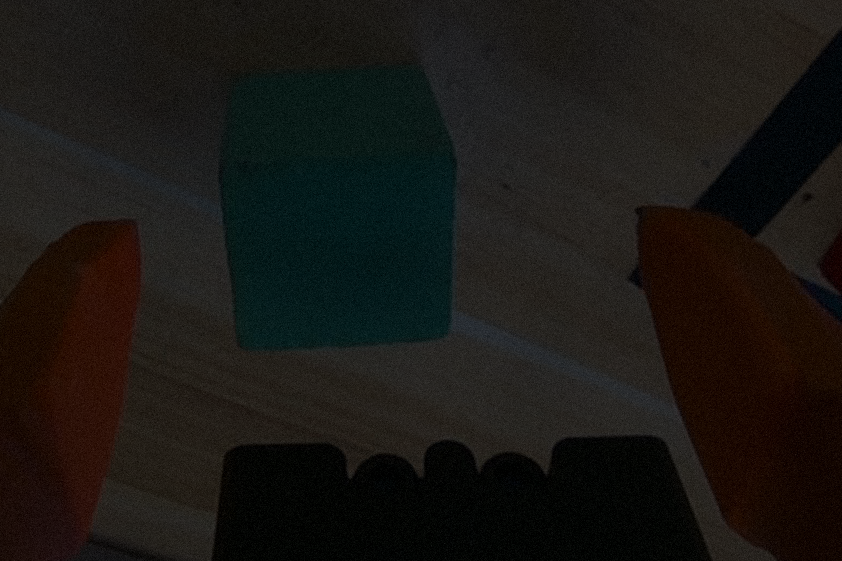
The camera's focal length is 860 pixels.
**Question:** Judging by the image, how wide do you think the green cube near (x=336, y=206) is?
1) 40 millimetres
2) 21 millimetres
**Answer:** 1)

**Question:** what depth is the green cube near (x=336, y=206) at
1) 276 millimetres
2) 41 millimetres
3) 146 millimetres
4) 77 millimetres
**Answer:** 3)

